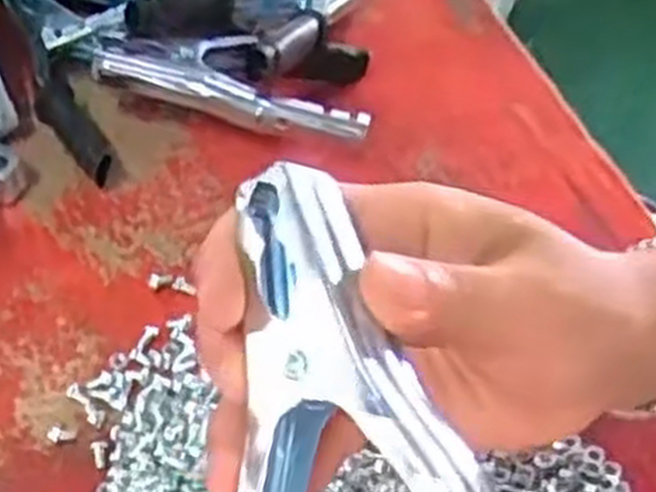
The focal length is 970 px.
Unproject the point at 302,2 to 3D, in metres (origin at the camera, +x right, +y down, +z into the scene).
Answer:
(-0.018, -0.129, 0.552)

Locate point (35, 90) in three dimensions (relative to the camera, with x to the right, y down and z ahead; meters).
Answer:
(-0.152, -0.080, 0.498)

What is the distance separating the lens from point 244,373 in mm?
220

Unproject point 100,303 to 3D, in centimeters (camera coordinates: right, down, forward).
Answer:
(-10.4, 2.6, 43.1)

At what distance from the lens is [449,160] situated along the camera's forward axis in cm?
52.7

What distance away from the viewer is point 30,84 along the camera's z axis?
0.509m

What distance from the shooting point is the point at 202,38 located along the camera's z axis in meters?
0.503

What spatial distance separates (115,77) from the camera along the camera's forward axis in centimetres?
47.8

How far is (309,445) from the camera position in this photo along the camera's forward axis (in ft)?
0.747

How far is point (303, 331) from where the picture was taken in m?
0.210

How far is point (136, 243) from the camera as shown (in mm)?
457

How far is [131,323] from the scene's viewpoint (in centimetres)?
42.4
